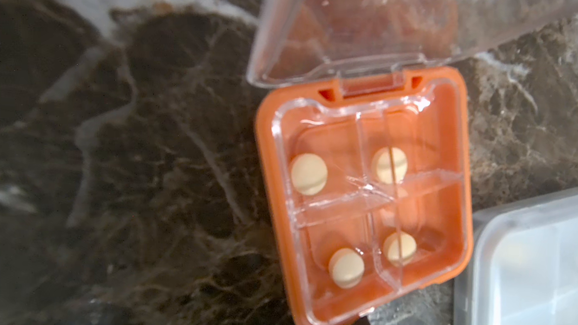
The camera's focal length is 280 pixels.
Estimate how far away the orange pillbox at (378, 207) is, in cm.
8.1
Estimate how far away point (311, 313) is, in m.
0.08
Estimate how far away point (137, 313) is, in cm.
7.8
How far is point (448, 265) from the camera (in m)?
0.10
